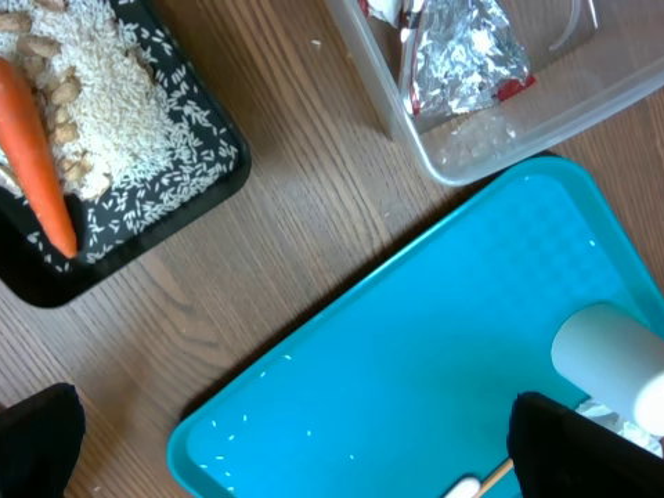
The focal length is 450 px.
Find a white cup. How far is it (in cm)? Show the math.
Pixel: (614, 358)
Edges: (608, 407), (658, 336)
Size in the image = √((658 - 608)² + (407 - 336)²) = 87 px
Real size ≈ 6.4 cm
Depth = focal length × real size / size in the image = 450 × 6.4 / 87 = 33.1 cm
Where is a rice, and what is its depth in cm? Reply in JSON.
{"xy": [132, 140], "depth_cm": 30.6}
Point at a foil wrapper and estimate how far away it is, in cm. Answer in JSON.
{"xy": [464, 60], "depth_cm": 28.4}
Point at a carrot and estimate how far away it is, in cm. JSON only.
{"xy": [2, 94], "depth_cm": 26.1}
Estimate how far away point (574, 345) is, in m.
0.36
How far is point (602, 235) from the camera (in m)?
0.35
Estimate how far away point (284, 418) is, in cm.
38.9
